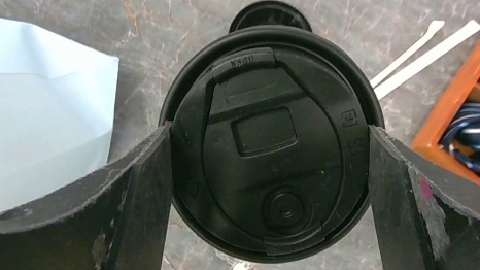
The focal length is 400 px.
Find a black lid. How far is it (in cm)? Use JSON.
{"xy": [271, 110], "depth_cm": 14.2}
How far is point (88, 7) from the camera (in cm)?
43.4
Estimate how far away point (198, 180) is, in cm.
14.3
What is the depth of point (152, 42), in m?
0.433
